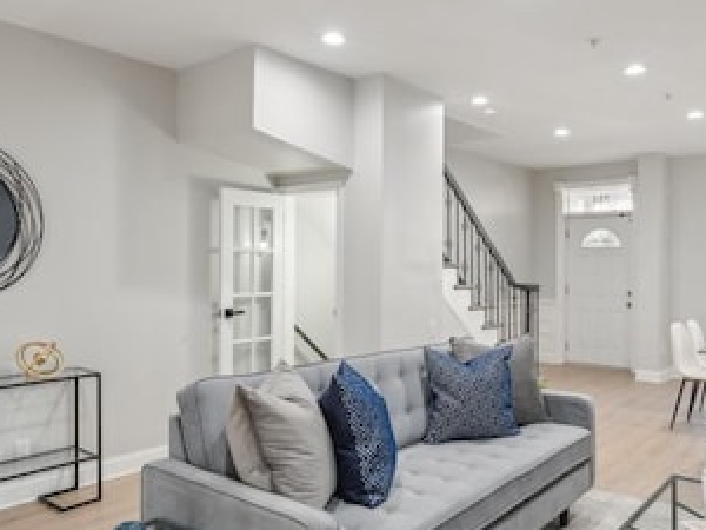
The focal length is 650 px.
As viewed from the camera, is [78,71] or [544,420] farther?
[78,71]

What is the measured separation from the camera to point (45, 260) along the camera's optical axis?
397 cm

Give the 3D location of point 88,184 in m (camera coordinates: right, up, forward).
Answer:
(-1.64, 0.50, 4.17)

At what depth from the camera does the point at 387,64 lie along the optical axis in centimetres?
446

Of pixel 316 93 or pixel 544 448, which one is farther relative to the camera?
pixel 316 93

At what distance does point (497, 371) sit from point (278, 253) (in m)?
2.44

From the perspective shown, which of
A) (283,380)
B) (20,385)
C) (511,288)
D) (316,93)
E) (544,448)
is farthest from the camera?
(511,288)

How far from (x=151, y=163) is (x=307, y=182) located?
1.18m

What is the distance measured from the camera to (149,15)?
368 centimetres

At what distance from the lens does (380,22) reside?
3718 millimetres

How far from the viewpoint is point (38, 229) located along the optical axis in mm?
3923

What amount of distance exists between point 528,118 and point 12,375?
463 centimetres

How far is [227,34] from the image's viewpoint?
392cm

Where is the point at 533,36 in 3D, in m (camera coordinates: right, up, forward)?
(1.10, 1.38, 3.91)

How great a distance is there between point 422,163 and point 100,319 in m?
2.55

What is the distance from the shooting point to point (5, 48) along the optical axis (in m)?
3.82

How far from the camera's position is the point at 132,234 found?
4.38 meters

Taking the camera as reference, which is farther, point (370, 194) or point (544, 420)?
point (370, 194)

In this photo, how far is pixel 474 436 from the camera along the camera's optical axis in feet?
10.3

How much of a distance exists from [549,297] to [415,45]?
550cm

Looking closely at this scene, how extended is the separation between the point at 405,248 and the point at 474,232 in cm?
257

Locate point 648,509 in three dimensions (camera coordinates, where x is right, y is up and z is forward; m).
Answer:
(1.17, -0.96, 2.51)

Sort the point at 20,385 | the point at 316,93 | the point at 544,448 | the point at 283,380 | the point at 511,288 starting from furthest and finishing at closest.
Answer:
the point at 511,288 → the point at 316,93 → the point at 20,385 → the point at 544,448 → the point at 283,380
